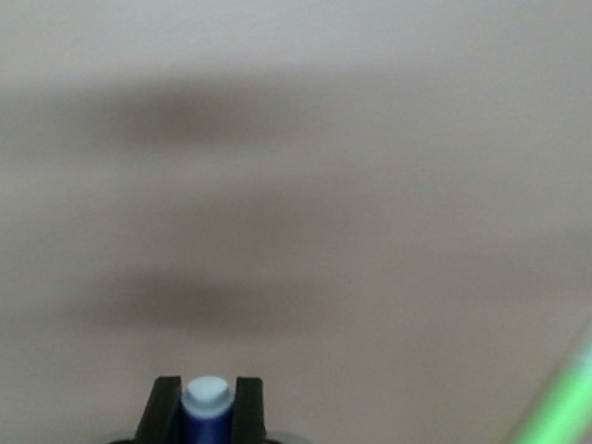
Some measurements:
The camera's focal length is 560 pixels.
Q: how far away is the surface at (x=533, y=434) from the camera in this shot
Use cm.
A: About 30.7 centimetres
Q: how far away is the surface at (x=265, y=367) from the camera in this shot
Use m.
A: About 0.272 metres
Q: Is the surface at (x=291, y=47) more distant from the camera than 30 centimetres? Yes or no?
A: No
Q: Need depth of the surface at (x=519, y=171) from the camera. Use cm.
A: About 25.2 centimetres
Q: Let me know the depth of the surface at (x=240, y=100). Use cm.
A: About 22.5 centimetres
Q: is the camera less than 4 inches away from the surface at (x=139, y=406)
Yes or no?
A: No
